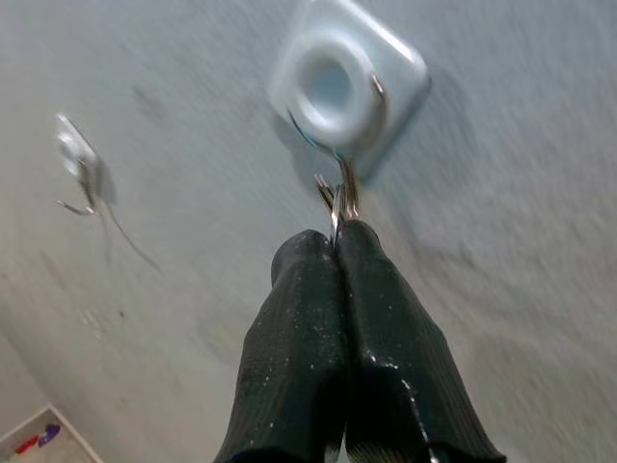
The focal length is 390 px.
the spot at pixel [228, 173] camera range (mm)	157
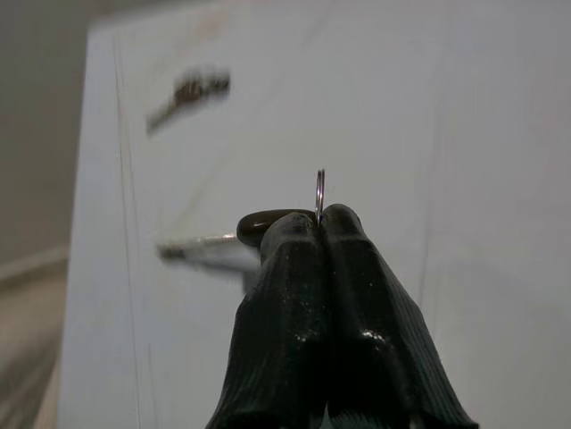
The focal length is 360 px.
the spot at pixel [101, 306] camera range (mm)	145
